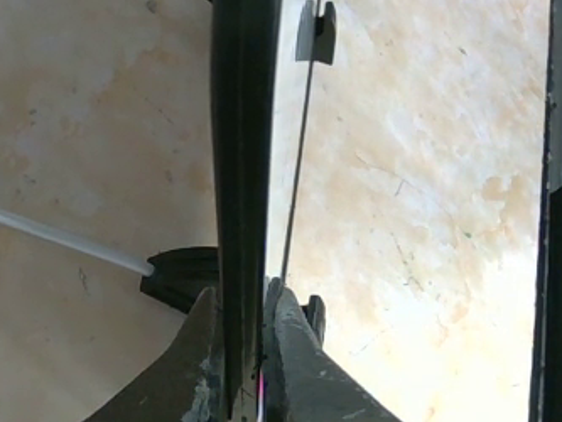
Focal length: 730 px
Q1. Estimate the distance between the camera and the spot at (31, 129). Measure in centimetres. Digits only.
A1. 25.7

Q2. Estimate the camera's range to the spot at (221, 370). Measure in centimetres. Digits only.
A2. 10.6

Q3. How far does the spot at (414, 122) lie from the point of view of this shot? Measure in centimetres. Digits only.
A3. 41.9

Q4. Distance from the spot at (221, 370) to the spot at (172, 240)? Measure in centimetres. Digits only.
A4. 17.4

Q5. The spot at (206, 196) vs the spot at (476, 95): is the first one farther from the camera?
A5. no

